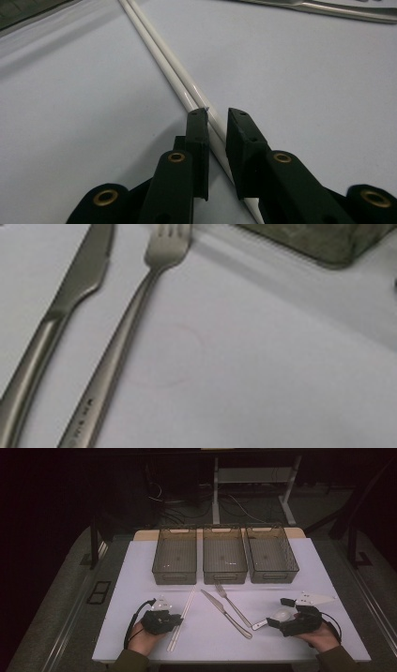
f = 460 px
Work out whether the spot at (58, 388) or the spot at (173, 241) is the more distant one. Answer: the spot at (173, 241)
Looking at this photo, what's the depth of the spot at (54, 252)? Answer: 11 inches
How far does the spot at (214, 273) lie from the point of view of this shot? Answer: 10 inches
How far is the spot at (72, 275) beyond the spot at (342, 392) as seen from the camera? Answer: 3 inches
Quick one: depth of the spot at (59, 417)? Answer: 7 inches
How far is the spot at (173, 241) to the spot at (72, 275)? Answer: 2 inches
